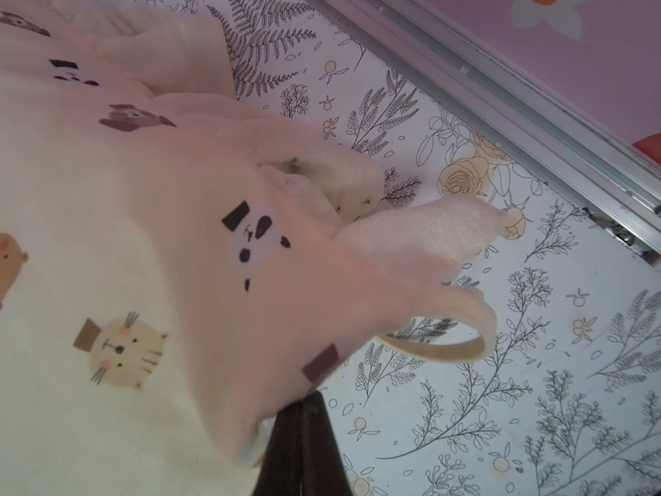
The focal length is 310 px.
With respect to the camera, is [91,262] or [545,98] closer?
[91,262]

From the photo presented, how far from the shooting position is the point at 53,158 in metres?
0.111

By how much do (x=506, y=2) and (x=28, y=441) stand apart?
1.114ft

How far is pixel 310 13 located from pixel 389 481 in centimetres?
32.8

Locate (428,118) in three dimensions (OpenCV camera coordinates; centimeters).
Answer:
(6.8, -8.5, 22.2)

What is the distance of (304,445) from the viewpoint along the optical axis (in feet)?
0.236

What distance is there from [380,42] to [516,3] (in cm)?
8.6

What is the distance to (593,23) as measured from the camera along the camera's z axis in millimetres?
191

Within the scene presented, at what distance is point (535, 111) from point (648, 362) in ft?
0.516

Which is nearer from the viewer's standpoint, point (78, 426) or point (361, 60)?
point (78, 426)

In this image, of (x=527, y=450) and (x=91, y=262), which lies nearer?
(x=91, y=262)

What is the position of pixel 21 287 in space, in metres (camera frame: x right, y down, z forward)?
(-0.128, 0.015, 0.114)

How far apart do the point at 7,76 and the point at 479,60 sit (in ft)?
0.890

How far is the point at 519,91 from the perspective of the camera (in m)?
0.213

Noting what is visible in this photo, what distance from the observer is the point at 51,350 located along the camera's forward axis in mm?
112

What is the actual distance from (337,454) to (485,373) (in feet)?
0.588

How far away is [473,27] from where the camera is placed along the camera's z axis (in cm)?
22.1

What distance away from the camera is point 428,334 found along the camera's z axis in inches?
8.69

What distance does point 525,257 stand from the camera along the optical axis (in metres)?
0.213

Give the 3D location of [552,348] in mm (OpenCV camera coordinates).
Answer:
(139, 59, 210)

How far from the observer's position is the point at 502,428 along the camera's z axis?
0.707 ft
